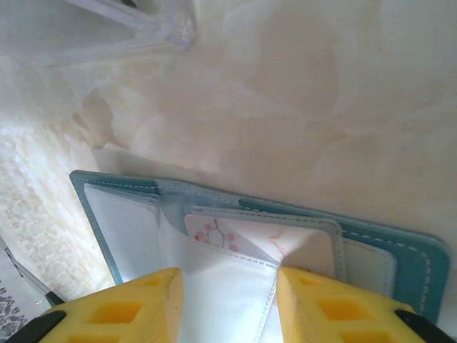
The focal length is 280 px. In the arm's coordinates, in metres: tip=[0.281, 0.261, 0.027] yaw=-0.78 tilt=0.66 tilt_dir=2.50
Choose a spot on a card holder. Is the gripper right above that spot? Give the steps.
Card holder: pixel (423, 266)
Where the gripper would land: (245, 264)
Error right in the image: about 0.048 m
Error up in the image: about 0.023 m
Image right, in the arm's axes = (cos(yaw), sin(yaw)) = (cos(-0.78), sin(-0.78)) = (0.711, -0.703)
Image up, in the arm's axes = (-sin(yaw), cos(yaw)) = (0.703, 0.711)
Move = error right * image right + error up * image up = 0.048 * (0.711, -0.703) + 0.023 * (0.703, 0.711) = (0.050, -0.017) m
New position = tip + move = (0.281, 0.261) + (0.050, -0.017) = (0.331, 0.244) m
Distance to move = sqrt(0.050^2 + (-0.017)^2) = 0.053 m
Lined up (within 0.02 m)? 0.053 >= 0.02, so no
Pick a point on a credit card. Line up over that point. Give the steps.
Credit card: pixel (285, 241)
Where the gripper would land: (245, 264)
Error right in the image: about 0.013 m
Error up in the image: about 0.015 m
Image right, in the arm's axes = (cos(yaw), sin(yaw)) = (cos(-0.78), sin(-0.78)) = (0.711, -0.703)
Image up, in the arm's axes = (-sin(yaw), cos(yaw)) = (0.703, 0.711)
Move = error right * image right + error up * image up = 0.013 * (0.711, -0.703) + 0.015 * (0.703, 0.711) = (0.020, 0.002) m
New position = tip + move = (0.281, 0.261) + (0.020, 0.002) = (0.301, 0.263) m
Distance to move = sqrt(0.020^2 + 0.002^2) = 0.02010 m
Lined up to begin with (within 0.02 m)? 0.02010 >= 0.02, so no
